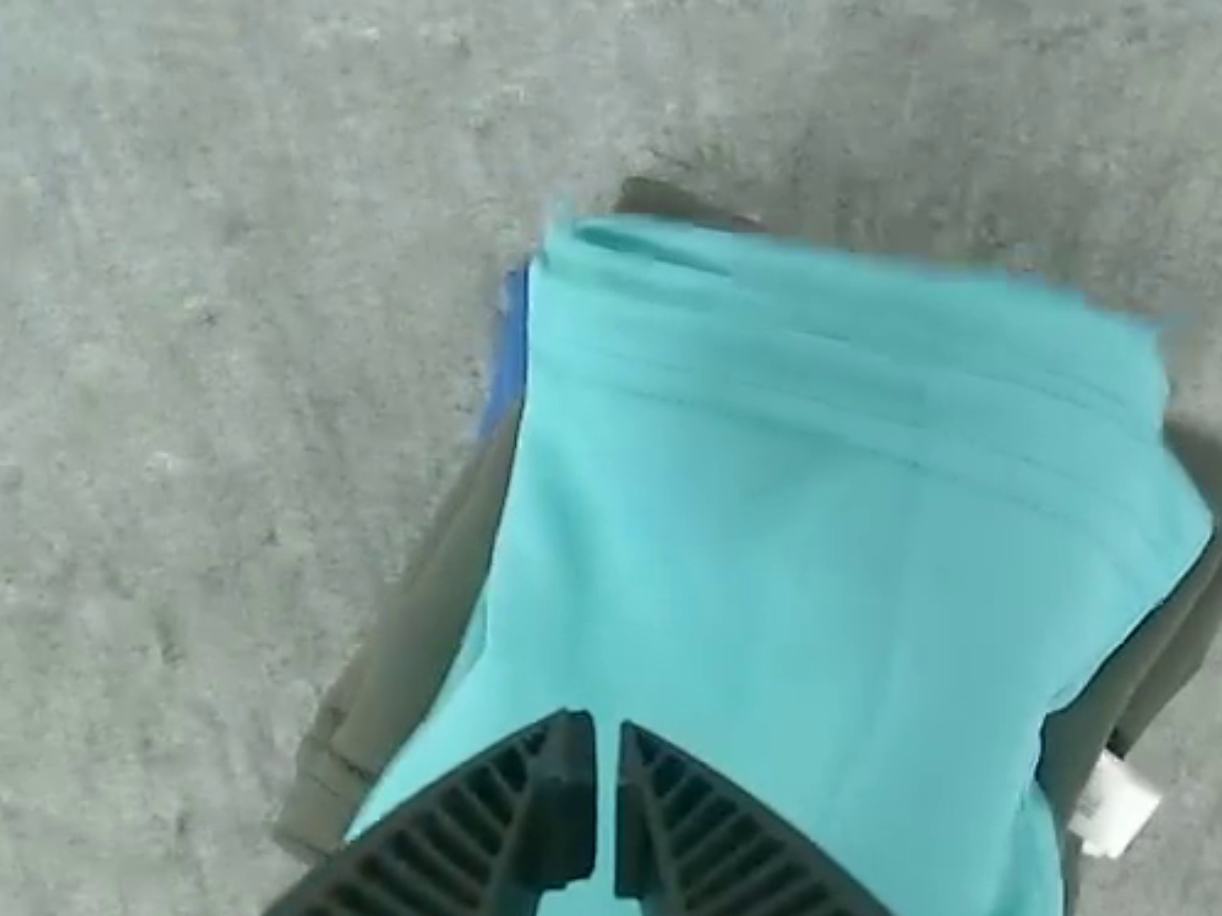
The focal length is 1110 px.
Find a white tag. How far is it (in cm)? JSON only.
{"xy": [1113, 819], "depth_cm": 20.1}
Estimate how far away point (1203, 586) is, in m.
0.208
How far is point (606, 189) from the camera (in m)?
0.291
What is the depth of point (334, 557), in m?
0.288
